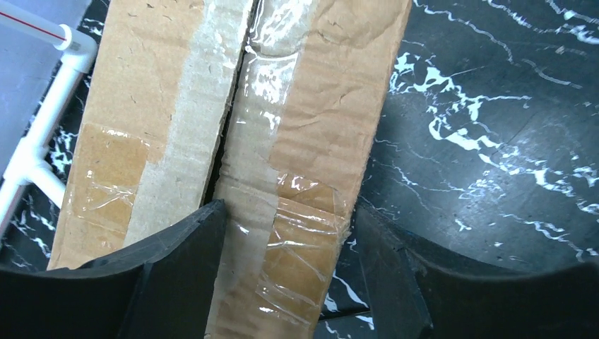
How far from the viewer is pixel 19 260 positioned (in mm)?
473

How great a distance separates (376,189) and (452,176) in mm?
74

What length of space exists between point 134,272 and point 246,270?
0.073 m

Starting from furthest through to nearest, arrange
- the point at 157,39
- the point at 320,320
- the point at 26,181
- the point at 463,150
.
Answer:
1. the point at 26,181
2. the point at 320,320
3. the point at 463,150
4. the point at 157,39

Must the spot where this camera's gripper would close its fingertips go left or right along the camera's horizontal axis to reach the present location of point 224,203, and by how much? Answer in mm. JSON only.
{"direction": "left", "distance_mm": 29}

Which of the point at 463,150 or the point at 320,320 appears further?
the point at 320,320

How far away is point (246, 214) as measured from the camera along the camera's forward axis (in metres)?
0.134

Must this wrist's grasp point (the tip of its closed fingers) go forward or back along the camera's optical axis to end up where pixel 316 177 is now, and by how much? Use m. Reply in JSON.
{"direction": "back", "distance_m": 0.025}

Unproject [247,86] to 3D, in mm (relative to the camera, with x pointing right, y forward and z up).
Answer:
(-20, 131, 37)

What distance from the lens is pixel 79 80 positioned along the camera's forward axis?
428mm

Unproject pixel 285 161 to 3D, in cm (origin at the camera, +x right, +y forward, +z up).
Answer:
(-0.4, 12.8, 0.5)

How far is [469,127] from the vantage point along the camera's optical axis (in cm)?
29.6

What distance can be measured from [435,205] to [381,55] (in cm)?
22.9

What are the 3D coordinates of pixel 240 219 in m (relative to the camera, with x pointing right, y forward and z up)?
(-0.024, 0.135, -0.021)

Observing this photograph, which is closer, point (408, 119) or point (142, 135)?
point (142, 135)

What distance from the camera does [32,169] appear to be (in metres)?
0.430

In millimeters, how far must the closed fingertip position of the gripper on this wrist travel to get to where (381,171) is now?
195

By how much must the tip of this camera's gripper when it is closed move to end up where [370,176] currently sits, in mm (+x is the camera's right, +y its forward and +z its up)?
(83, 173, 13)

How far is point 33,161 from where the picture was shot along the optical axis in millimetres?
433

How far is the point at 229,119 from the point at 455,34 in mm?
277

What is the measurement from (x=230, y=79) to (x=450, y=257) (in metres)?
0.104

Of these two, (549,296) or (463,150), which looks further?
(463,150)

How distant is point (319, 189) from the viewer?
0.125 m

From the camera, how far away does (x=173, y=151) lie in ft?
0.451

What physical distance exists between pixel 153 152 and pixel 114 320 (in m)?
0.095

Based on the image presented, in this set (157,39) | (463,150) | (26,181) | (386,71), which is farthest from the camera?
(26,181)

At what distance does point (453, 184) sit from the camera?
0.300 m
